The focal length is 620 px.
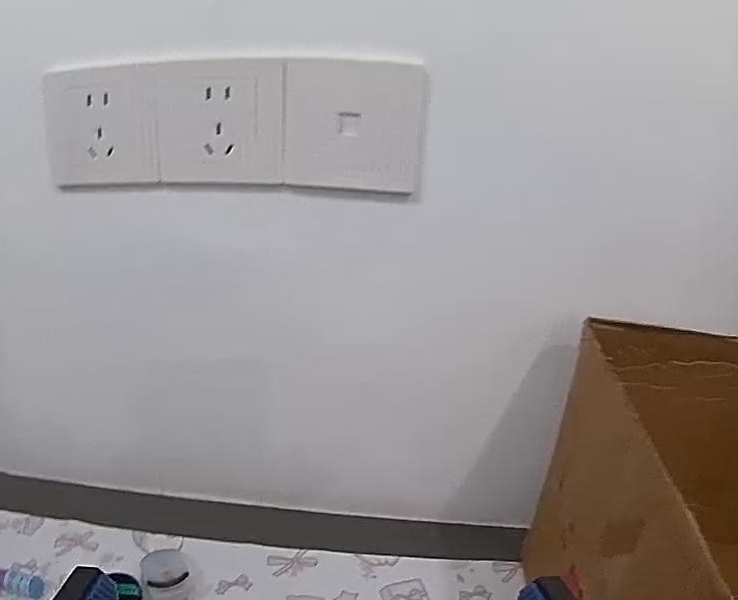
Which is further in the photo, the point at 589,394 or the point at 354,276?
the point at 354,276

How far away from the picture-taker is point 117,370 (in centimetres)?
47.8

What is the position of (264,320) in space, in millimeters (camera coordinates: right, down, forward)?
(-77, 14, 454)

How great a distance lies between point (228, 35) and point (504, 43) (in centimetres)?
17.3

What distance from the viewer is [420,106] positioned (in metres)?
0.38

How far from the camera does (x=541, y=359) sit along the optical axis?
45.6 centimetres

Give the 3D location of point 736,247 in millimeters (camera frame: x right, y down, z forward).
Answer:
(275, -51, 407)

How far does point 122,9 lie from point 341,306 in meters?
0.26

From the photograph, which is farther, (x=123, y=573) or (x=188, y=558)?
(x=188, y=558)

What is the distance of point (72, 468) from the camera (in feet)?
1.72

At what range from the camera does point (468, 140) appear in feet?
1.29

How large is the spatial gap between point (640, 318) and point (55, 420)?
501 mm

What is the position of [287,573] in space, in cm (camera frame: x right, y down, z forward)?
(-6.4, 21.8, 45.9)

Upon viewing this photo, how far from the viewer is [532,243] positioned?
1.374 ft

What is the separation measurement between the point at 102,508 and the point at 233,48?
1.342 feet

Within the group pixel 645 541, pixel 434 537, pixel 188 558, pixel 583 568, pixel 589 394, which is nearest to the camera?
pixel 645 541

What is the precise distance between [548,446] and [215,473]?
0.952ft

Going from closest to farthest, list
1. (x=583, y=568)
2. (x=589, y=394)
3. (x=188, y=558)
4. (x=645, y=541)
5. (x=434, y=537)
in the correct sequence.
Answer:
(x=645, y=541) → (x=583, y=568) → (x=589, y=394) → (x=188, y=558) → (x=434, y=537)

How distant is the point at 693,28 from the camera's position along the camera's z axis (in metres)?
0.35

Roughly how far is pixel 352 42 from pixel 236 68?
0.245 ft

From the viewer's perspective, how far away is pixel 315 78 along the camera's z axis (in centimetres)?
37.6

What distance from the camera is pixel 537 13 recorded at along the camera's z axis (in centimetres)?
35.4

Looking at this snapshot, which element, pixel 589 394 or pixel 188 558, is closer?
pixel 589 394
